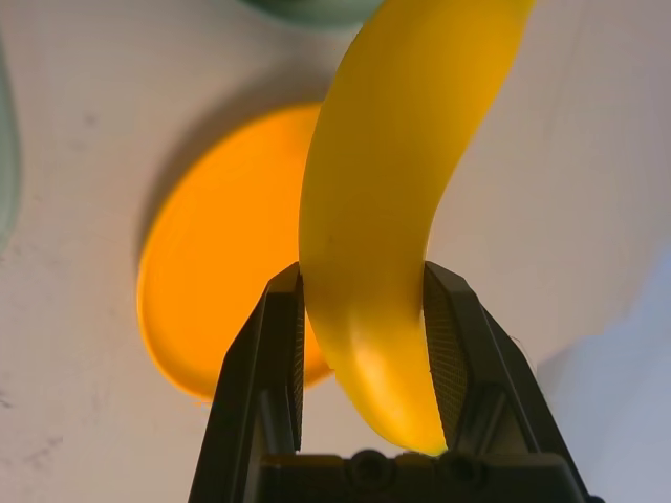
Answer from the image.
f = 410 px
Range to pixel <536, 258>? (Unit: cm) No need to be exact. about 43 centimetres
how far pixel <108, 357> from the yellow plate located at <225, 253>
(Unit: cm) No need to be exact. about 9 centimetres
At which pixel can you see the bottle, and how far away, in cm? not in frame
